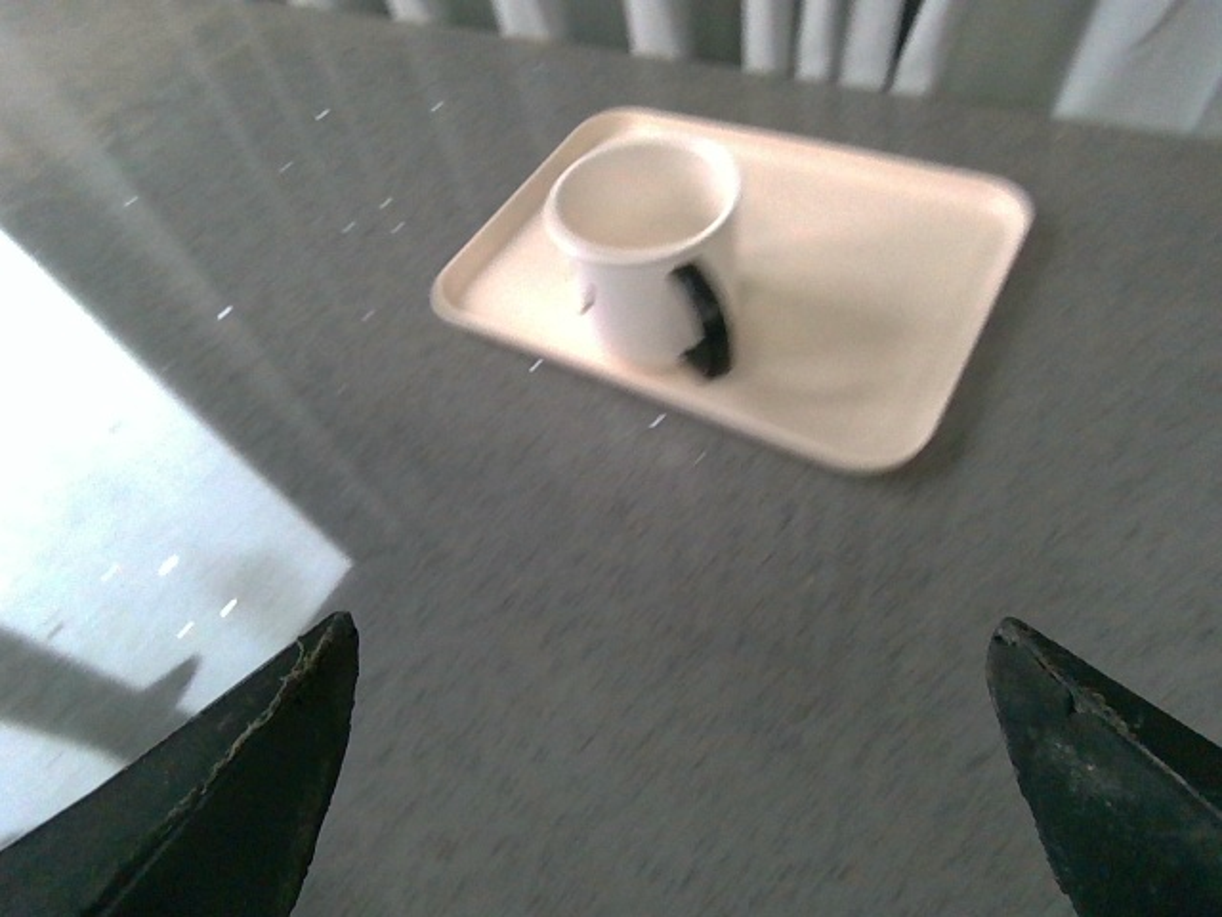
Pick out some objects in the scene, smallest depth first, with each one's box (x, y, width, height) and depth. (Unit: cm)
1. white mug: [544, 136, 197, 242], 39.0 cm
2. beige tray: [432, 109, 601, 363], 43.7 cm

